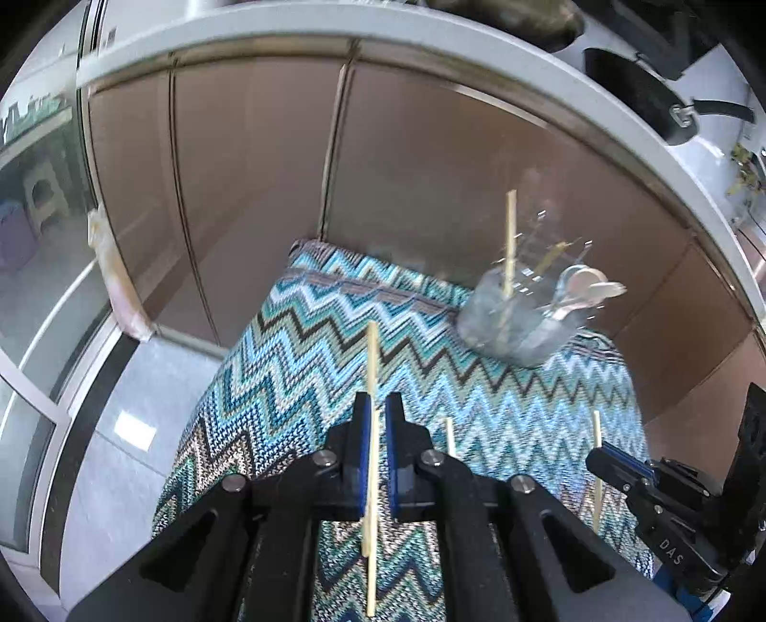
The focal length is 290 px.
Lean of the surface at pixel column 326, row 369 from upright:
90°
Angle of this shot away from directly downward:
43°
